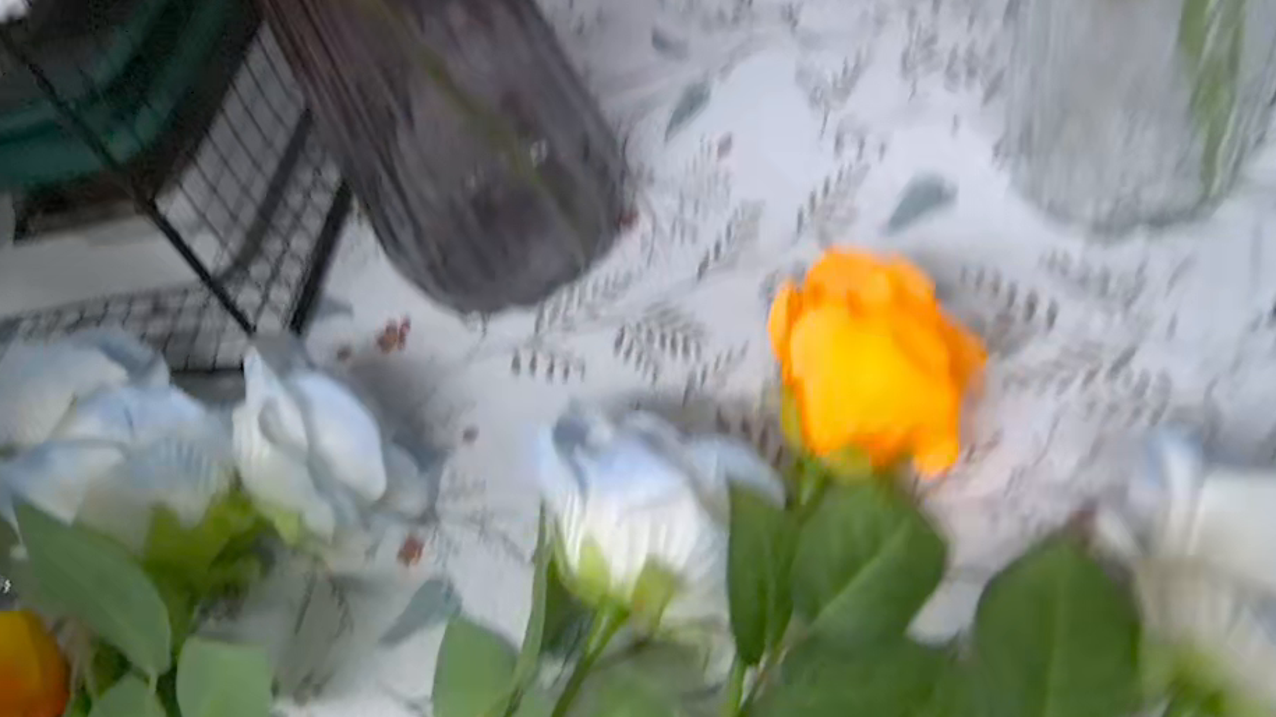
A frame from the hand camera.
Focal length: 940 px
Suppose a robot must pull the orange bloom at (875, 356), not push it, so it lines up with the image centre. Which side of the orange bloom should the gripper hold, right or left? left
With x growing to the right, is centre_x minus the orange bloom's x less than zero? yes
